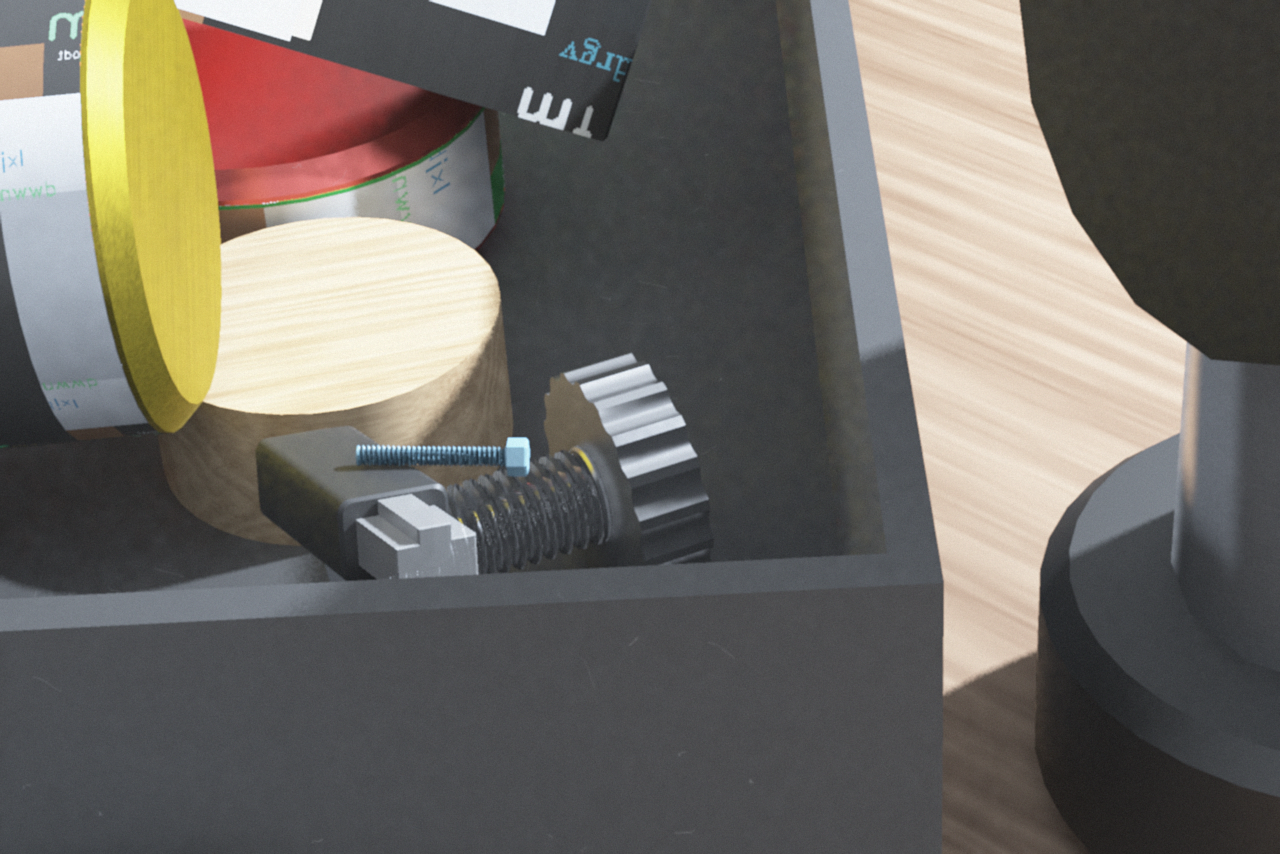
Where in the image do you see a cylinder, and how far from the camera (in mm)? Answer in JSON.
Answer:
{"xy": [343, 357], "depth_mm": 445}

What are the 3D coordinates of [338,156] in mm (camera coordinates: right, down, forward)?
(-53, -47, 482)

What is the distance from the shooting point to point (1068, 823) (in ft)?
1.256

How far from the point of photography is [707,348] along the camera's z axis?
48.8cm

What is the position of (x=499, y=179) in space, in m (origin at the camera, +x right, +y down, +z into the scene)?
(-0.027, -0.047, 0.520)

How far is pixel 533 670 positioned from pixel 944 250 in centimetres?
21.5

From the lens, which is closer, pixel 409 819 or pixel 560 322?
pixel 409 819

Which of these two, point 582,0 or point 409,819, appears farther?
point 582,0

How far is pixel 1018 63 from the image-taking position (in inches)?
22.65

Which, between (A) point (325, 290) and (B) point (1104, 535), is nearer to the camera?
(B) point (1104, 535)

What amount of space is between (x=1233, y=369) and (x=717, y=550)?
0.118 metres

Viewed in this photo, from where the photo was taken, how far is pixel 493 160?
1.686ft

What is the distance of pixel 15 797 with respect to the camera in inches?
13.12

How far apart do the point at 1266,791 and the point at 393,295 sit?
0.178m

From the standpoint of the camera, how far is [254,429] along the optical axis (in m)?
0.435

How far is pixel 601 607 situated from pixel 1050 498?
15.3 centimetres

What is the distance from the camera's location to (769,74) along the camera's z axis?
22.49 inches

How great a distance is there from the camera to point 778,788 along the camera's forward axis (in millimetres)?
334
